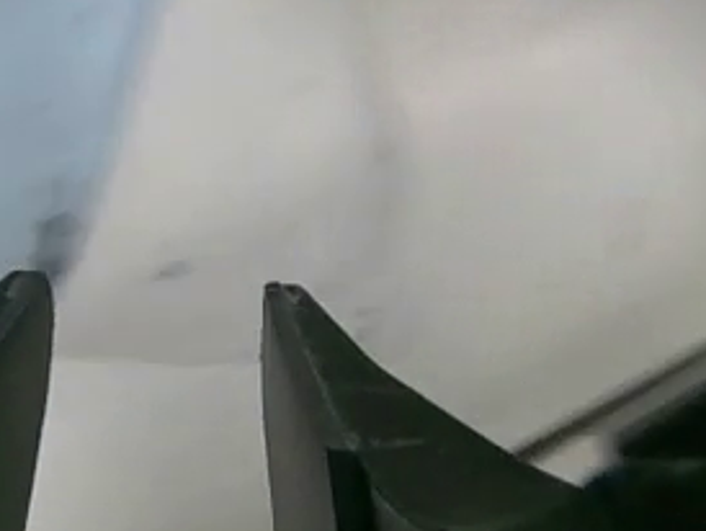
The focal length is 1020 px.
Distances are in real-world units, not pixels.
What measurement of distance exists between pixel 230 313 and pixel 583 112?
20.4cm

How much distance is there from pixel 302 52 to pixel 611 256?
0.181 metres

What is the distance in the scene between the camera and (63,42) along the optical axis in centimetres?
40.9

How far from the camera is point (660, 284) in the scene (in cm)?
52.2

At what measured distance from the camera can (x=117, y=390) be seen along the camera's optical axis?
0.413 metres

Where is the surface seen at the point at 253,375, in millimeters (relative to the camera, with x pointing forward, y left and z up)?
(437, 43, -46)

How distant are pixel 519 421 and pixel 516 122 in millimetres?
139

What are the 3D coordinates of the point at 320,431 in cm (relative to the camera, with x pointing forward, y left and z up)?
(9.4, 0.3, -1.5)

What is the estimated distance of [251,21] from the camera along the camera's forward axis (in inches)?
17.47

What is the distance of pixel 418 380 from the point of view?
467 mm

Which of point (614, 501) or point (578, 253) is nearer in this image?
point (614, 501)

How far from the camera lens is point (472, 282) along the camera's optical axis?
48.0cm

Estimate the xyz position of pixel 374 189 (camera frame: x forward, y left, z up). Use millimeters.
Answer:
(463, -9, 35)

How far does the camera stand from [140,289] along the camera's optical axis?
0.418 metres

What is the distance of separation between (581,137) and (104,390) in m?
0.258

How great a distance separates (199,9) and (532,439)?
0.247m

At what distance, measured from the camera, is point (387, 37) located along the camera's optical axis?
0.470 meters

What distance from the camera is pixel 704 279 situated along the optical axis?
0.533 metres

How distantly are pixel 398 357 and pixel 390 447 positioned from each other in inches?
14.88

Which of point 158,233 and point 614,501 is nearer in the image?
point 614,501

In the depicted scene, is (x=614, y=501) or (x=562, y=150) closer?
(x=614, y=501)
